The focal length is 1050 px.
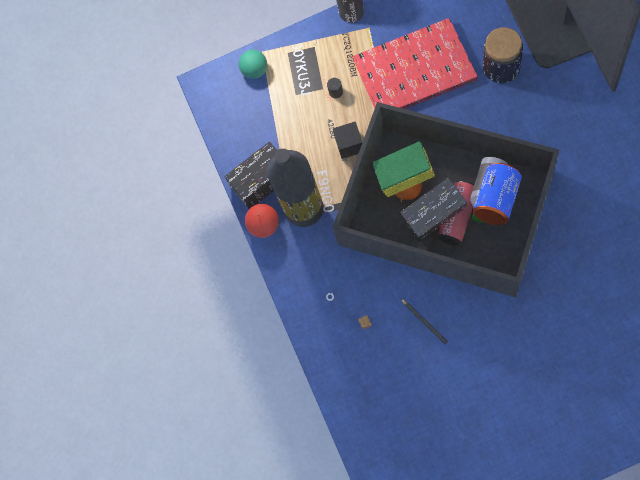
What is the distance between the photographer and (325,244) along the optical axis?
2311 millimetres

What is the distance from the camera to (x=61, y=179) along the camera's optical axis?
3.111 metres

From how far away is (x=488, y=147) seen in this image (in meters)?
2.274

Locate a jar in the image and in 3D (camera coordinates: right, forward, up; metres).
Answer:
(502, 55), at (0.394, 2.269, 0.398)

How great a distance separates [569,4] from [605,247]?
526mm

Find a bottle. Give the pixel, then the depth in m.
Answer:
(295,187), 2.106 m

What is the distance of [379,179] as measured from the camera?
87.96 inches

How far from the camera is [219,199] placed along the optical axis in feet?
9.938

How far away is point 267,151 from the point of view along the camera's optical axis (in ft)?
7.615

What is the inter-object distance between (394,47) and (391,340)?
0.682m

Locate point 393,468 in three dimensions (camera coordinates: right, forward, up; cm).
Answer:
(15.0, 214.6, -46.7)

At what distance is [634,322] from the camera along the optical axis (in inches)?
85.68

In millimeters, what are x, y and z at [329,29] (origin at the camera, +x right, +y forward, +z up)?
(22, 2472, 495)

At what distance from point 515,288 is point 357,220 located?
383 millimetres

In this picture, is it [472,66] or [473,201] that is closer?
[473,201]

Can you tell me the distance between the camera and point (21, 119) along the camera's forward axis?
3189mm

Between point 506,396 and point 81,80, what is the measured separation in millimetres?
1725

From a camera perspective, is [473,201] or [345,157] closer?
[473,201]

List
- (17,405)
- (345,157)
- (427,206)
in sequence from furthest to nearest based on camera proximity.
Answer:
1. (17,405)
2. (345,157)
3. (427,206)
